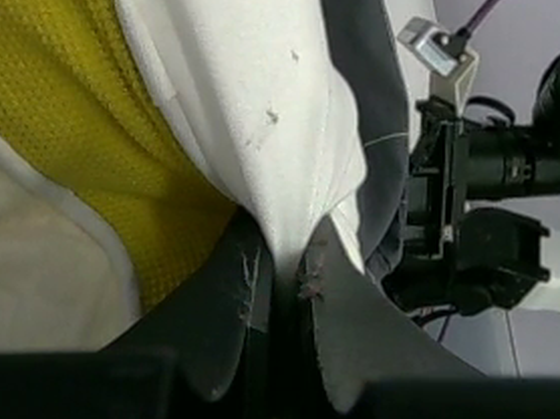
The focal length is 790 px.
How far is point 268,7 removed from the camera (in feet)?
0.439

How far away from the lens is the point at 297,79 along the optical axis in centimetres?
13.4

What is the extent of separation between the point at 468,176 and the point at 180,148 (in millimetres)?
470

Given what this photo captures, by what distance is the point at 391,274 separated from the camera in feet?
2.488

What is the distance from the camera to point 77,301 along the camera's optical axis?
0.491ft

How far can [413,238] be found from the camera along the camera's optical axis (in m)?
0.573

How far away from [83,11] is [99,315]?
57 mm

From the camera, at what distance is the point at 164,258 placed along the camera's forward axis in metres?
0.136

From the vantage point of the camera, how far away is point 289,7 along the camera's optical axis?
0.137 metres

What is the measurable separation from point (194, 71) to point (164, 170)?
1.9 cm

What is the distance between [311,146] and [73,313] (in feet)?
0.185

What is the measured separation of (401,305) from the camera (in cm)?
76.9

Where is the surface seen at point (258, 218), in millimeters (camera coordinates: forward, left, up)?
(122, 3, -1)

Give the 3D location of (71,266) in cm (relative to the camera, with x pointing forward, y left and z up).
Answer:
(14.6, 3.8, -1.0)

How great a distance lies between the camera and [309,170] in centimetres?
13.1

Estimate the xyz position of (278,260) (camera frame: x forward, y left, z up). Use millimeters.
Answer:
(115, 0, -7)
